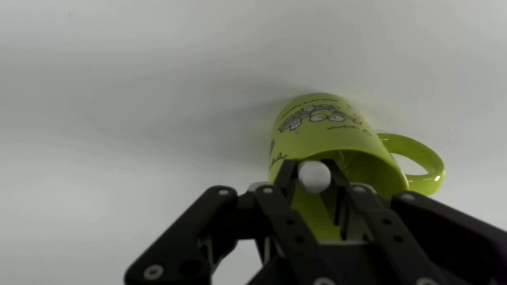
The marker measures 16 millimetres across.
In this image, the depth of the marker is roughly 145 millimetres.
